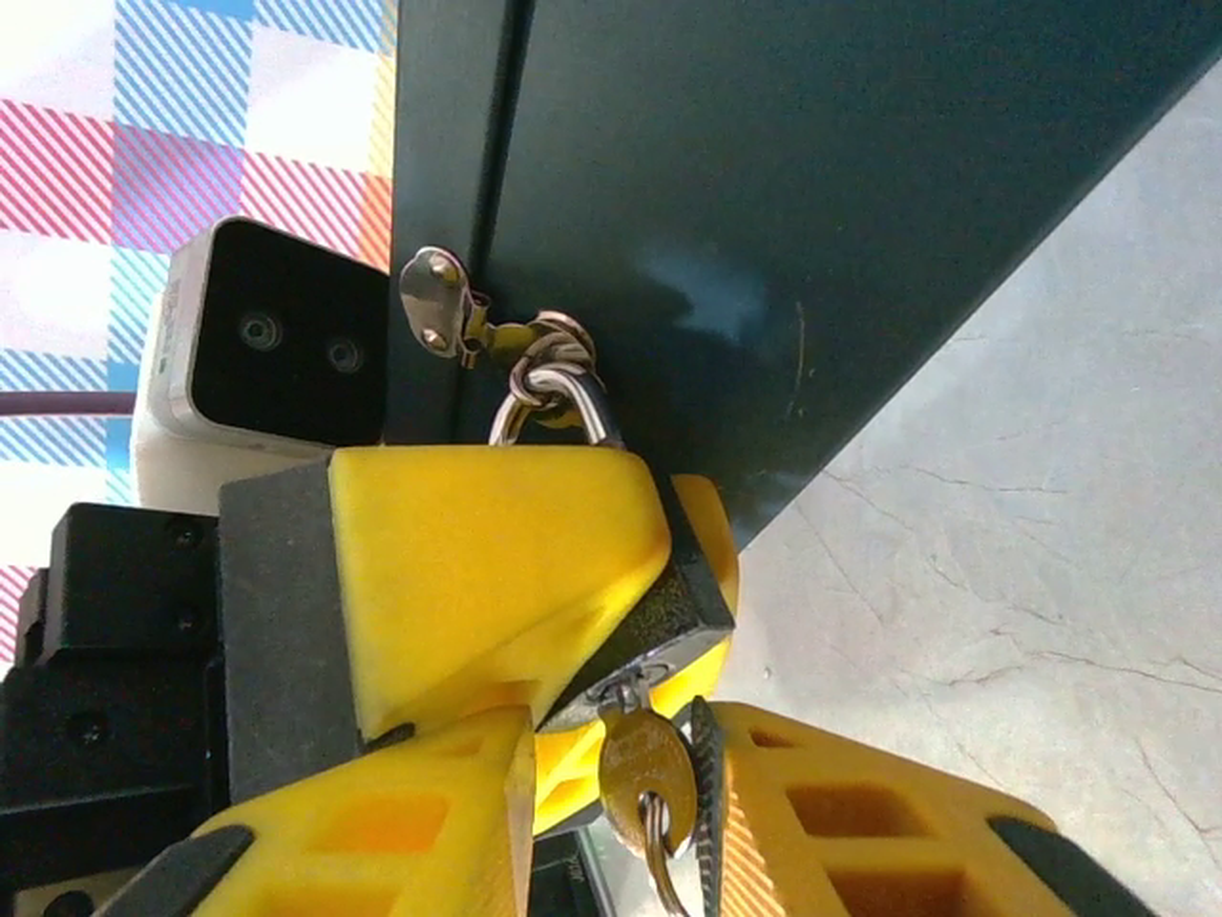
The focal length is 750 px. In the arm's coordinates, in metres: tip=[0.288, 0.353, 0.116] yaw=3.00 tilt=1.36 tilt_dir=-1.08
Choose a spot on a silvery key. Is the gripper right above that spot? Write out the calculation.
Silvery key: pixel (646, 774)
Going straight down, the gripper lands at: (614, 744)
Error right in the image ≈ 0.005 m
Error up in the image ≈ -0.004 m
Image right, in the arm's axes = (cos(yaw), sin(yaw)) = (cos(3.00), sin(3.00)) = (-0.990, 0.141)
Image up, in the arm's axes = (-sin(yaw), cos(yaw)) = (-0.141, -0.990)
Move = error right * image right + error up * image up = 0.005 * (-0.990, 0.141) + (-0.004) * (-0.141, -0.990) = (-0.004, 0.005) m
Goal = tip + move = (0.288, 0.353) + (-0.004, 0.005) = (0.284, 0.358) m
Distance to move = sqrt((-0.004)^2 + 0.005^2) = 0.006 m
Lined up (within 0.02 m)? 0.006 < 0.02, so yes
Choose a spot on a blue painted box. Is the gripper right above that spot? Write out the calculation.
Blue painted box: pixel (802, 191)
Going straight down, the gripper lands at: (614, 744)
Error right in the image ≈ 0.046 m
Error up in the image ≈ 0.049 m
Image right, in the arm's axes = (cos(yaw), sin(yaw)) = (cos(3.00), sin(3.00)) = (-0.990, 0.141)
Image up, in the arm's axes = (-sin(yaw), cos(yaw)) = (-0.141, -0.990)
Move = error right * image right + error up * image up = 0.046 * (-0.990, 0.141) + 0.049 * (-0.141, -0.990) = (-0.052, -0.042) m
Goal = tip + move = (0.288, 0.353) + (-0.052, -0.042) = (0.236, 0.311) m
Distance to move = sqrt((-0.052)^2 + (-0.042)^2) = 0.067 m
Lined up (within 0.02 m)? 0.067 >= 0.02, so no
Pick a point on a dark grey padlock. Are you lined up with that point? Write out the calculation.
Dark grey padlock: pixel (692, 597)
Going straight down, the gripper lands at: (614, 744)
Error right in the image ≈ 0.019 m
Error up in the image ≈ 0.014 m
Image right, in the arm's axes = (cos(yaw), sin(yaw)) = (cos(3.00), sin(3.00)) = (-0.990, 0.141)
Image up, in the arm's axes = (-sin(yaw), cos(yaw)) = (-0.141, -0.990)
Move = error right * image right + error up * image up = 0.019 * (-0.990, 0.141) + 0.014 * (-0.141, -0.990) = (-0.021, -0.011) m
Goal = tip + move = (0.288, 0.353) + (-0.021, -0.011) = (0.267, 0.342) m
Distance to move = sqrt((-0.021)^2 + (-0.011)^2) = 0.024 m
Lined up (within 0.02 m)? 0.024 >= 0.02, so no
